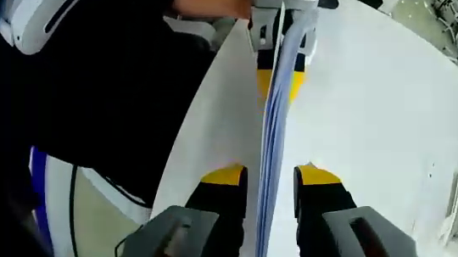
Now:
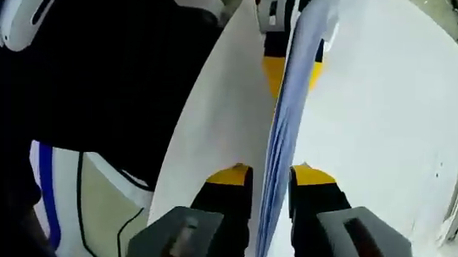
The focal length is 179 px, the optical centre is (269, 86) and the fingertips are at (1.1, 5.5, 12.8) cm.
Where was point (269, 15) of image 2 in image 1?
[260, 37]
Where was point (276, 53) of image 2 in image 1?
[266, 67]
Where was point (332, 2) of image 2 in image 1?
[308, 23]
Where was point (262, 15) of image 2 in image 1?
[254, 37]
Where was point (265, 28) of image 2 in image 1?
[257, 47]
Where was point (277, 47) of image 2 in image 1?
[267, 61]
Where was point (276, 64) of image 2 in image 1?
[267, 74]
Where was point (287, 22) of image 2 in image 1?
[274, 41]
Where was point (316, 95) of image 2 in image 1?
[301, 104]
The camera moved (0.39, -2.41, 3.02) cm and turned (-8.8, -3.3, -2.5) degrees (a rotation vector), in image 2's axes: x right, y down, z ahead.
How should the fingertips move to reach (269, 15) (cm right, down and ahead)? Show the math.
In image 1: (260, 37)
Lens distortion: too large to triangulate
Estimated depth ~ 15.2 cm
Right of the camera ~ 0.0 cm
Down from the camera ~ -6.3 cm
From the fingertips = (right, down, depth) - fingertips = (0.0, -6.3, 15.2) - (1.1, 5.5, 12.8) = (-1.1, -11.8, 2.4) cm
If I closed now, would that point be between the fingertips? no
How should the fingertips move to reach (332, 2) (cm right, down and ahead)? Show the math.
In image 1: (308, 23)
Lens distortion: too large to triangulate
Estimated depth ~ 14.1 cm
Right of the camera ~ 5.6 cm
Down from the camera ~ -7.5 cm
From the fingertips = (right, down, depth) - fingertips = (5.6, -7.5, 14.1) - (1.1, 5.5, 12.8) = (4.5, -13.0, 1.3) cm
If I closed now, would that point be between the fingertips? no
